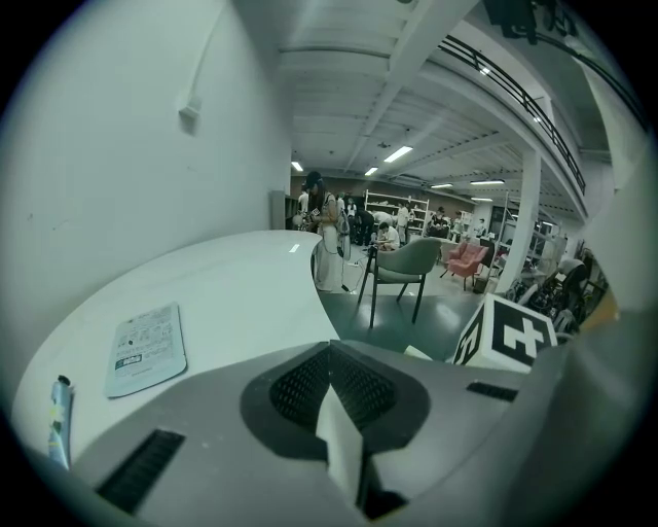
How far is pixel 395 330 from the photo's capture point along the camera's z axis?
1203mm

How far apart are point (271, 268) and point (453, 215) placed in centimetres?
629.6

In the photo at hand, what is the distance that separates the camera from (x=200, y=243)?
54.7 centimetres

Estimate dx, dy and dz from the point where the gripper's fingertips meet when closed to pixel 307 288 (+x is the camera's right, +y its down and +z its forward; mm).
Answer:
(-47, -7, 195)

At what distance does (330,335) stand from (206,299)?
0.22m

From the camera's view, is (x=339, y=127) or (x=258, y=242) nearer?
(x=258, y=242)

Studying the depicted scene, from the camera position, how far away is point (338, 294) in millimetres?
1705

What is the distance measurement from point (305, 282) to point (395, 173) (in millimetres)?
5388

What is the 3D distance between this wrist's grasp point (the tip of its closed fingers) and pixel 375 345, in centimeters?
115.0

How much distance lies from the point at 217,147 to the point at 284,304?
88.4cm

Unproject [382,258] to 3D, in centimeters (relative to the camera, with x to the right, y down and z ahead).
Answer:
(39.6, -4.6, 107.0)

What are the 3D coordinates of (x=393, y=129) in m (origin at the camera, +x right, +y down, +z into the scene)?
(1.285, -2.665, 2.317)

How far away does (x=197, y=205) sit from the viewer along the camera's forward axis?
1.792 feet

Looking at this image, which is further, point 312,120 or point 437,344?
point 312,120

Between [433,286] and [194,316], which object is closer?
[194,316]

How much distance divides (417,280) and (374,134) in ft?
10.73

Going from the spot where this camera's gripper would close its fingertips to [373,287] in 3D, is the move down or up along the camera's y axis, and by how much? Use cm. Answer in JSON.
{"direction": "down", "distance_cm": 12.0}

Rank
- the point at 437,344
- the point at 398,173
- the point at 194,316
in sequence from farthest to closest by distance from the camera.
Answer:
1. the point at 398,173
2. the point at 437,344
3. the point at 194,316

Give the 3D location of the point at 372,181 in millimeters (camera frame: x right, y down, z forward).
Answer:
(1429, -2650, 4458)

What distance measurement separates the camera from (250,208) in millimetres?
1059

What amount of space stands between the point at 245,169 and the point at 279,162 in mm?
832

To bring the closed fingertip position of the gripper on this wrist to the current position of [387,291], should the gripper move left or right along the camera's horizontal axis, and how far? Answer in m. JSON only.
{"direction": "right", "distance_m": 0.730}

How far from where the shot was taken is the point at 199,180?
1.724 ft

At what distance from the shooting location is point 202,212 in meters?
0.58

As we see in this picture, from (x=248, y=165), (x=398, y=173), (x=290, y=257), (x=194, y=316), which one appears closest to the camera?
(x=194, y=316)

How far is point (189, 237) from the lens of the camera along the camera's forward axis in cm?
52.4

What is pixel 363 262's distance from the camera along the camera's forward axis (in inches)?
131.14
